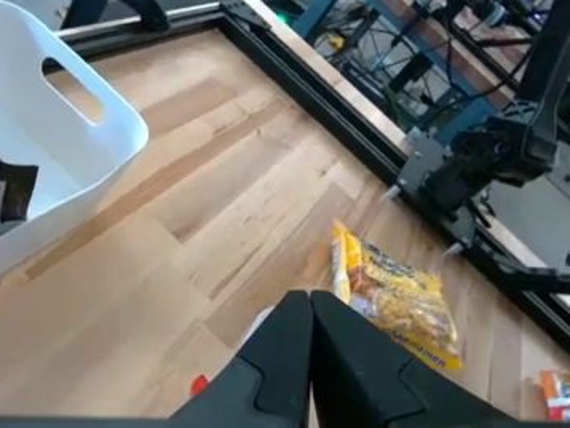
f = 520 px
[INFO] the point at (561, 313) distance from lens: 70.7 centimeters
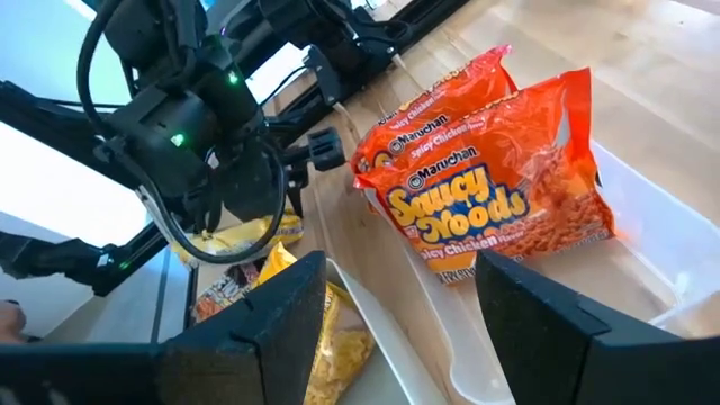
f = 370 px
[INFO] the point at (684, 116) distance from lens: 26.5 centimeters
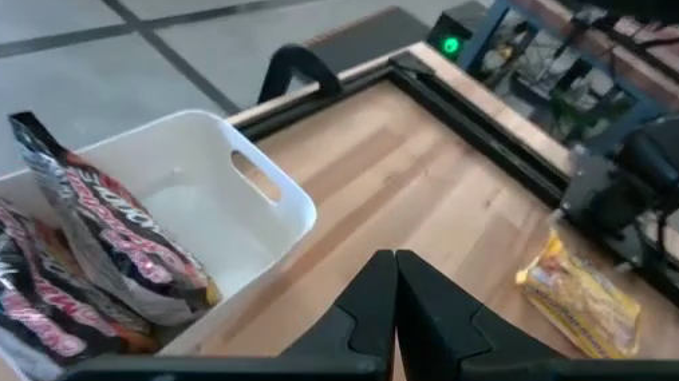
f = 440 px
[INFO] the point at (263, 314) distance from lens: 34.2 centimeters
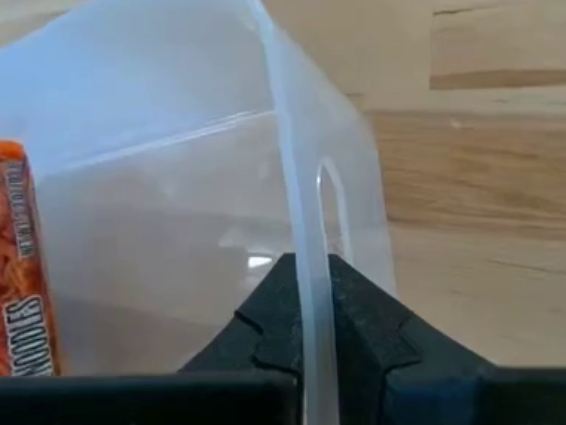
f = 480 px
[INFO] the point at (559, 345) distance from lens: 13.9 centimeters
